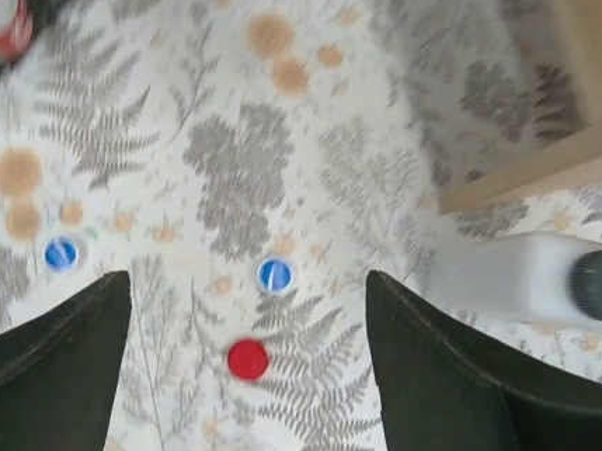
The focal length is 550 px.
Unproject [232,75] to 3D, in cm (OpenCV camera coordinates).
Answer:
(-5.8, -12.6, 45.7)

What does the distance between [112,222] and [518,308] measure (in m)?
0.300

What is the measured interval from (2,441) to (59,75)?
43.2cm

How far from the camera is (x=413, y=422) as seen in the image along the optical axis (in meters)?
0.109

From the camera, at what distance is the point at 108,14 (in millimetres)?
453

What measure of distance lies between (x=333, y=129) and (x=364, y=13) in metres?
0.107

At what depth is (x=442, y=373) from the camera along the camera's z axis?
93 mm

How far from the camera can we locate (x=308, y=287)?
17.45 inches

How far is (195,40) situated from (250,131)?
9.2 centimetres

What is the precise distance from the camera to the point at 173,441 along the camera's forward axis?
420 millimetres

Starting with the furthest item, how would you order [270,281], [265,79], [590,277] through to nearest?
[265,79]
[270,281]
[590,277]

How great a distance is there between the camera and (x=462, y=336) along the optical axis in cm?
10.2

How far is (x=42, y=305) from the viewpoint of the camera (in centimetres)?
42.1

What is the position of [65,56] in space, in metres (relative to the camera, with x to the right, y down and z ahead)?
(-0.199, -0.142, 0.445)

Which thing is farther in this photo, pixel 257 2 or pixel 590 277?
pixel 257 2

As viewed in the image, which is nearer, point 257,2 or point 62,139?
point 62,139

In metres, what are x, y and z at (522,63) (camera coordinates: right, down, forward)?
(0.188, -0.138, 0.483)

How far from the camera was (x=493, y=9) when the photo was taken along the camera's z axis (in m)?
0.486

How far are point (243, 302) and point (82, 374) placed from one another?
0.331m

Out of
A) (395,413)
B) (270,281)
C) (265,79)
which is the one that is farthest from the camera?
(265,79)

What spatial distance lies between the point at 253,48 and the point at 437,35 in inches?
6.21

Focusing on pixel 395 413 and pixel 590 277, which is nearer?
pixel 395 413

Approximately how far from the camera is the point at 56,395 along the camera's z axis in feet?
0.306
